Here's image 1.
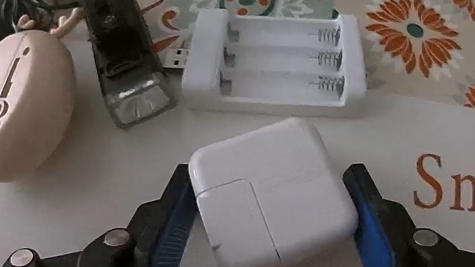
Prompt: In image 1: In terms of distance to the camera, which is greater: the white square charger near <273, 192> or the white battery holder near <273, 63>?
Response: the white battery holder

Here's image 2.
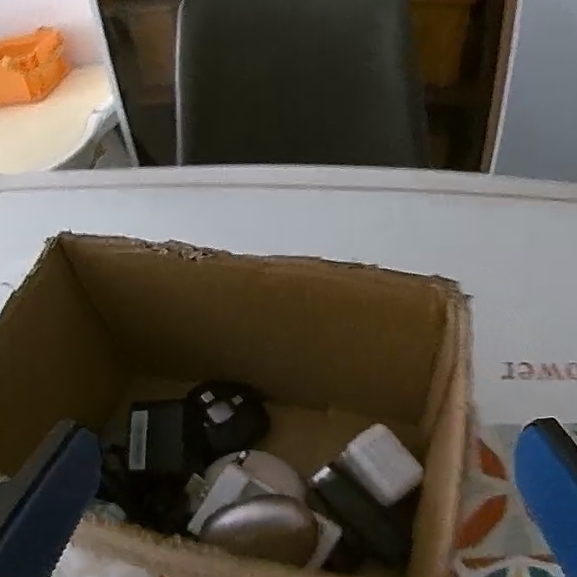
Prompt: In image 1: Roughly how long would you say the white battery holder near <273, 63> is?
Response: 74 millimetres

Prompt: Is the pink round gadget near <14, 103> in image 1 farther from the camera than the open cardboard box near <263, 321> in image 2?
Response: no

